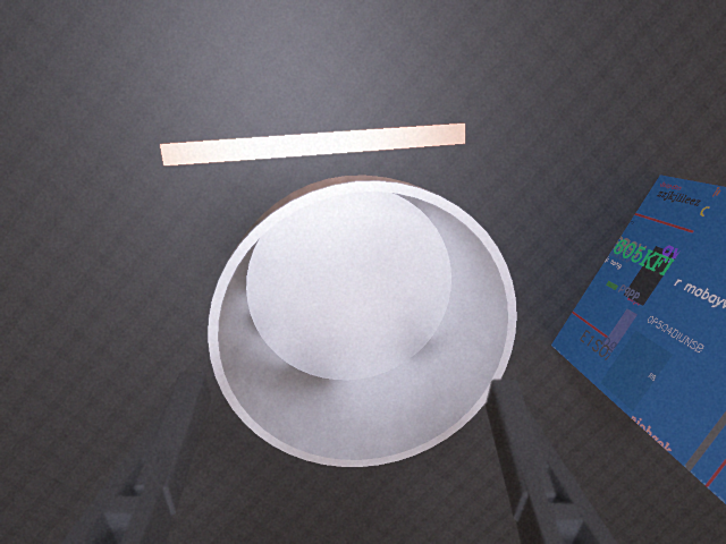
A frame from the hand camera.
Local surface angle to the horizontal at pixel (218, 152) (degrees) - 0°
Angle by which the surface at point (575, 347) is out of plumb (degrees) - 0°
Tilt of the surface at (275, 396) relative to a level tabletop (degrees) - 84°
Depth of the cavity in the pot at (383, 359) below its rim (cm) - 6 cm
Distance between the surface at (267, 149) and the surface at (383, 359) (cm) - 12 cm
